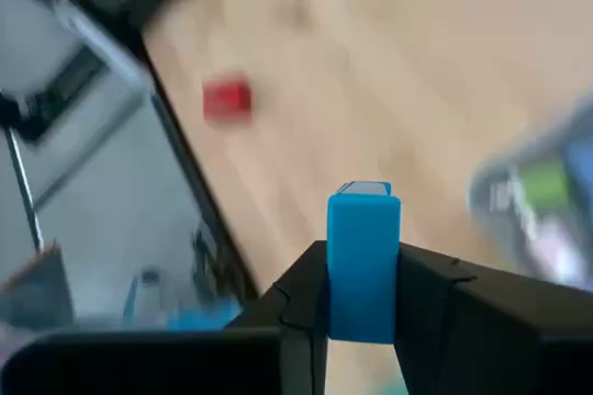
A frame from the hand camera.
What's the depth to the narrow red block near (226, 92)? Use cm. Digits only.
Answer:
43.8
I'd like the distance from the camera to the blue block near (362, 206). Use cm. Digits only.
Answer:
8.0
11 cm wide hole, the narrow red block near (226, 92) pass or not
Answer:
yes
